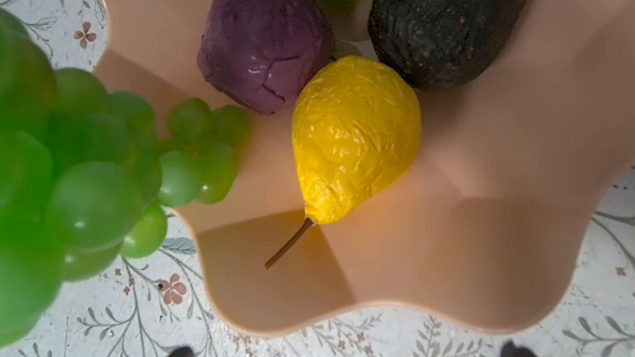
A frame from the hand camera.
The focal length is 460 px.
> Reading the picture as a north-up map, is the wrinkled purple ball further south than the yellow fruit located at 356,125?
No.
> To slide the fruit bowl located at 620,59 toward the centre of the photo, which side of it should I push, right or left?
Right.
